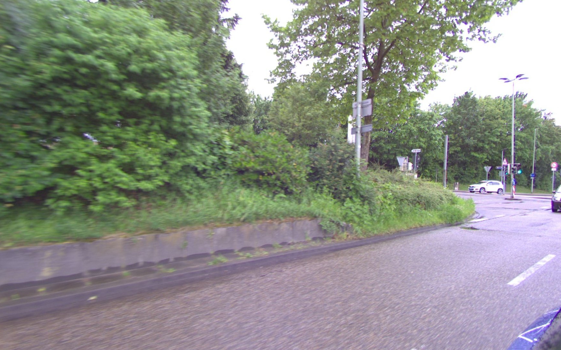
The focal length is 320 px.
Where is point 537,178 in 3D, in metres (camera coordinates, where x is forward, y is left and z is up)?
(62.98, -49.52, -0.77)

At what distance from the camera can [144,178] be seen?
5582mm

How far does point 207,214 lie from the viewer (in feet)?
19.4

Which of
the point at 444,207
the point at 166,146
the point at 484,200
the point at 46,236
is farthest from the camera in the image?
the point at 484,200

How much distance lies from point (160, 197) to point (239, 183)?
6.37 ft

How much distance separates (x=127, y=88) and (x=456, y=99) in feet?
200

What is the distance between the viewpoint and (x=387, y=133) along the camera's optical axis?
46.8 meters

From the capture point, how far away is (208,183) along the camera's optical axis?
22.7 feet

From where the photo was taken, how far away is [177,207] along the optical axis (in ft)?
19.2

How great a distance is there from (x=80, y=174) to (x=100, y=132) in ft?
2.29

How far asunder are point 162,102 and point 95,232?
211 cm

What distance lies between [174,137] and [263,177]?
213 centimetres

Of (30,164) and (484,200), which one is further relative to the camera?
(484,200)

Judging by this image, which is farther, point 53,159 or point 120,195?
point 120,195

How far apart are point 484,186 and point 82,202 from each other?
152 feet

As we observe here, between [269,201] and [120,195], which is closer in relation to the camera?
[120,195]

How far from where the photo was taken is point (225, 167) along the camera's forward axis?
7.36m

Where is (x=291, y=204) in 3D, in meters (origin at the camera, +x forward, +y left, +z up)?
(7.43, -0.24, -0.67)

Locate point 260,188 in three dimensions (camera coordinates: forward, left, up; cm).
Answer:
(749, 49, -31)

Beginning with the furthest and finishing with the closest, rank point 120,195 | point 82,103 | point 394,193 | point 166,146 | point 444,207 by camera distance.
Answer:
point 444,207 > point 394,193 > point 166,146 > point 120,195 > point 82,103

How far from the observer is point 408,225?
9683mm

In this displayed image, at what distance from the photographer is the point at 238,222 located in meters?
6.20

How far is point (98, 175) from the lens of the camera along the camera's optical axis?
15.5 feet
